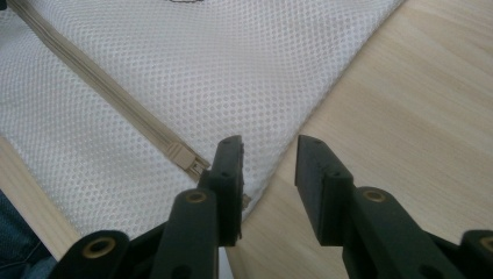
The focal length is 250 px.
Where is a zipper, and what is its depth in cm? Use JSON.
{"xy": [159, 135], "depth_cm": 15.1}
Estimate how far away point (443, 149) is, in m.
0.138
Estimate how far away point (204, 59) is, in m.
0.166
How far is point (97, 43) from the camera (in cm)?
17.2
